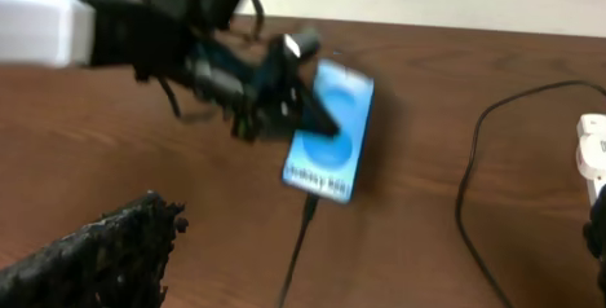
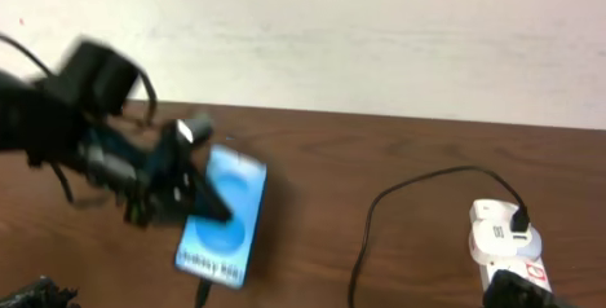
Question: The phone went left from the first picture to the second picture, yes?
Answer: yes

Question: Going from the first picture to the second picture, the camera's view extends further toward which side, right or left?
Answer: right

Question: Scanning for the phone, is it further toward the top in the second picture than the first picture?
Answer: no

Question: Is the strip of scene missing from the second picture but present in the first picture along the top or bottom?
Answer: bottom

